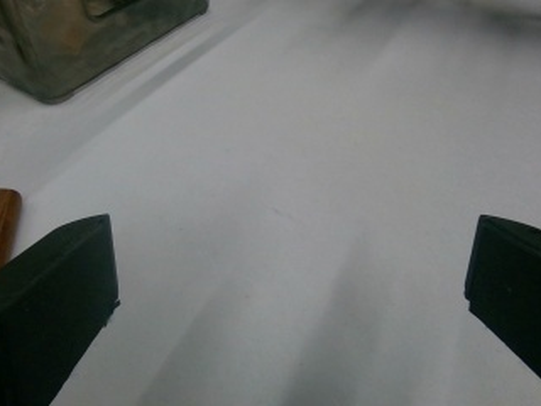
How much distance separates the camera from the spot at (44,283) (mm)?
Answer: 62 millimetres
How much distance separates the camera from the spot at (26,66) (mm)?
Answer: 171 millimetres
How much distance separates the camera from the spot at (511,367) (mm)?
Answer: 136 millimetres
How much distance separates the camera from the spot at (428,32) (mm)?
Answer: 298 millimetres
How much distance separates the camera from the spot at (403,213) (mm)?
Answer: 175 millimetres
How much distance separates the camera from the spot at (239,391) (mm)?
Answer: 118 millimetres
